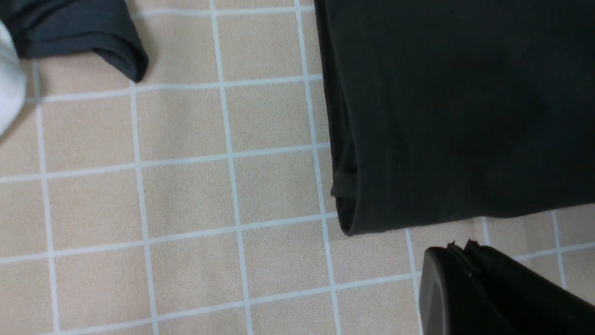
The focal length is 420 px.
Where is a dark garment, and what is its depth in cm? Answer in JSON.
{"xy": [93, 36], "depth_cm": 20.3}
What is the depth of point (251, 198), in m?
0.227
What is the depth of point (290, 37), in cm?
23.6
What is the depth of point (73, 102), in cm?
21.6
